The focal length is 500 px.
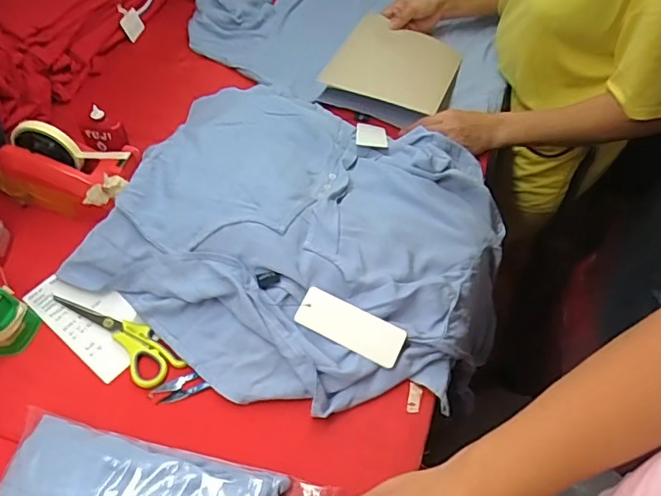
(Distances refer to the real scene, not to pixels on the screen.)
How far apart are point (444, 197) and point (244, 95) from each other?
325 mm

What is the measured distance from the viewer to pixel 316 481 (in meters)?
0.500

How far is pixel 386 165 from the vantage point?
714 millimetres

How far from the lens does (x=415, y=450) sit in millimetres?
535

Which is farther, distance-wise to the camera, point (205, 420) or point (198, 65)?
point (198, 65)

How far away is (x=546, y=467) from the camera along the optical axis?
1.304ft

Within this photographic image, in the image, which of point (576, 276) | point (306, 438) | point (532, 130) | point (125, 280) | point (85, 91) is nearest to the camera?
point (306, 438)

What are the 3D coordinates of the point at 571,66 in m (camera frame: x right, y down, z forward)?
(0.367, -0.276, 0.782)

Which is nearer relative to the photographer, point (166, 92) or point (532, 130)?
point (532, 130)

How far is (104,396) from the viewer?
0.537m

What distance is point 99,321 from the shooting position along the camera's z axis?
0.586m

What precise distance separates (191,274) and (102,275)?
11.7 cm

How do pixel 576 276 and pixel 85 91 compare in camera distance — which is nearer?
pixel 85 91

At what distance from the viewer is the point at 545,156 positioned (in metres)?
0.931

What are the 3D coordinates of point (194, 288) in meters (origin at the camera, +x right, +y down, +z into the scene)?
(-0.158, 0.047, 0.580)

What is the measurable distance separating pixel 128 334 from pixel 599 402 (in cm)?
47.5

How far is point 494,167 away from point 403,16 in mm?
333

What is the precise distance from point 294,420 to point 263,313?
118 mm

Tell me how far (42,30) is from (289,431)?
2.295ft

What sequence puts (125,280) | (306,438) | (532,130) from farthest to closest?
(532,130) > (125,280) > (306,438)

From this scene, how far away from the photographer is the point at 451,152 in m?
0.727

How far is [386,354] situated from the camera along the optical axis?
558 mm

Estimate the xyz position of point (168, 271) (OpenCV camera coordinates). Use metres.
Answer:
(-0.191, 0.028, 0.589)
